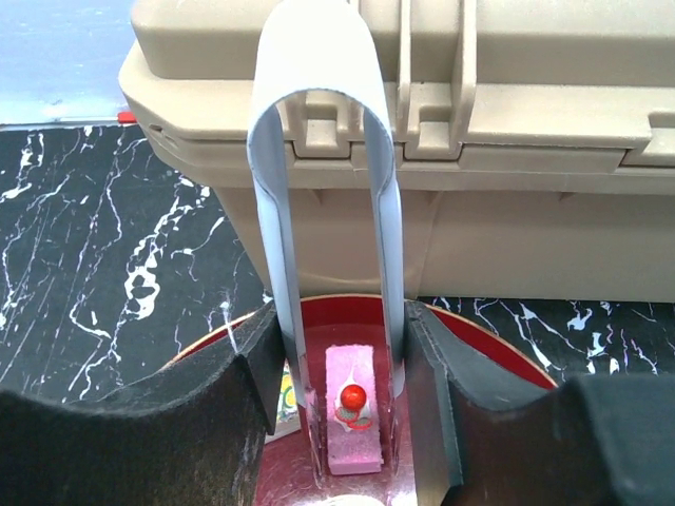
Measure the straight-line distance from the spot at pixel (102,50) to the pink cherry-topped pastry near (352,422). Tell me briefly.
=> roughly 381 millimetres
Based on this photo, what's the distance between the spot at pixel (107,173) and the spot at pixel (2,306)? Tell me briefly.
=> About 132 millimetres apart.
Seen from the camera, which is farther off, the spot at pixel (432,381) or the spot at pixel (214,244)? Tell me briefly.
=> It's the spot at pixel (214,244).
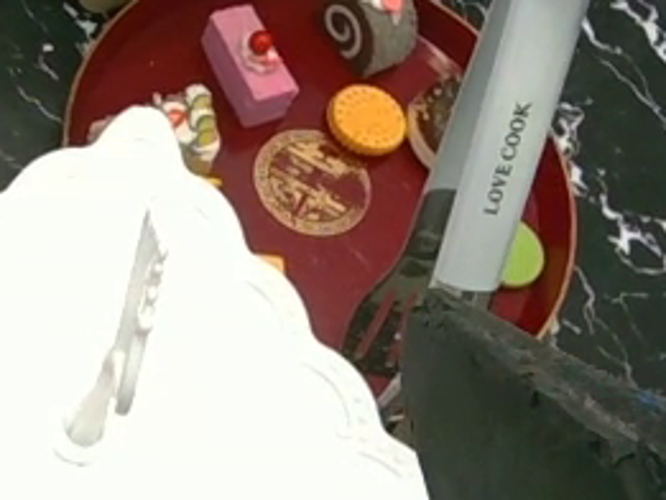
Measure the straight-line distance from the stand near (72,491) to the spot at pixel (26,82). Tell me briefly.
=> roughly 392 millimetres
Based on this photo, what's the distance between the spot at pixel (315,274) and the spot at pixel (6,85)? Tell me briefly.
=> About 212 millimetres apart.
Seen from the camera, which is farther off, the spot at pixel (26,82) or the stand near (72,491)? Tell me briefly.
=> It's the spot at pixel (26,82).
